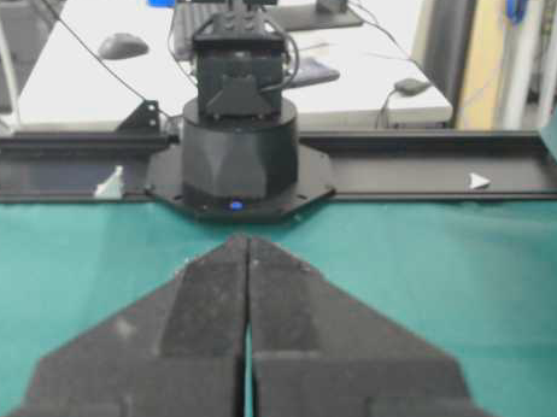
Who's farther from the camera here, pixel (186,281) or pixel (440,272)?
My answer is pixel (440,272).

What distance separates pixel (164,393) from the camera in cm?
Roughly 8.5 centimetres.

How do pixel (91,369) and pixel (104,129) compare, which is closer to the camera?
That's pixel (91,369).

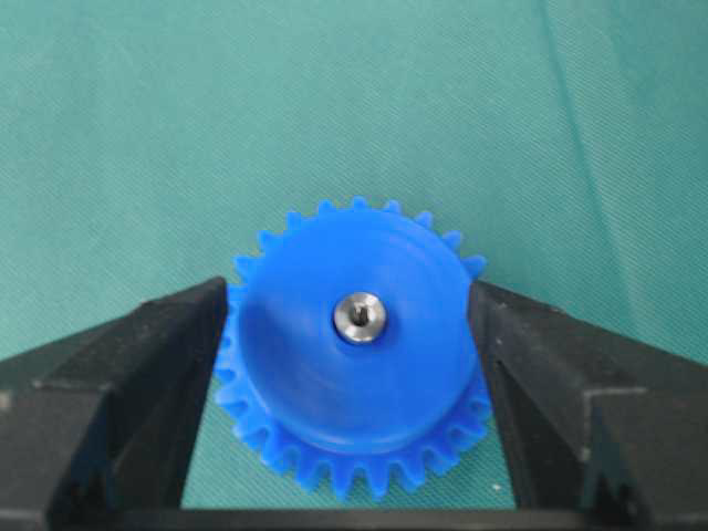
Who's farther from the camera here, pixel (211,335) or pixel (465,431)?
My answer is pixel (465,431).

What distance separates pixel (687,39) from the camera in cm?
Roughly 25.9 centimetres.

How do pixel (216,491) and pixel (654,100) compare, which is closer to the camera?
That's pixel (216,491).

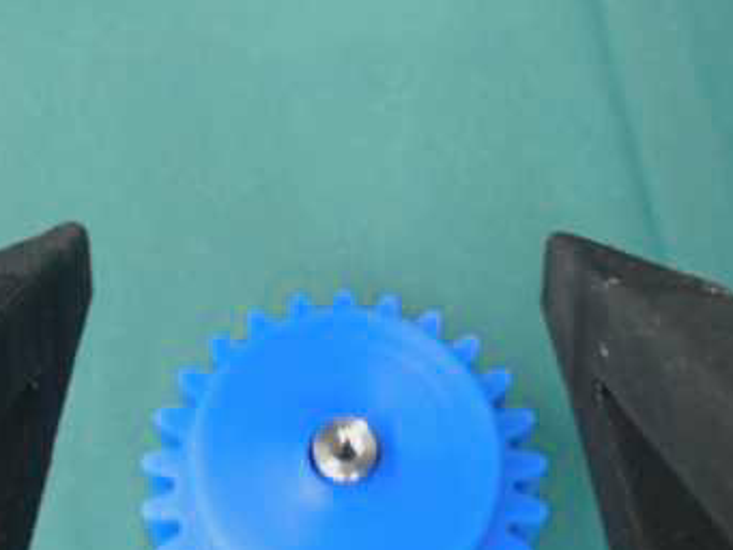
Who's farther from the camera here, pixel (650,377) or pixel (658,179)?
My answer is pixel (658,179).

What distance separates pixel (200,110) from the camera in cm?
Roughly 34.7 centimetres.

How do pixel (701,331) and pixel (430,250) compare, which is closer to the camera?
That's pixel (701,331).

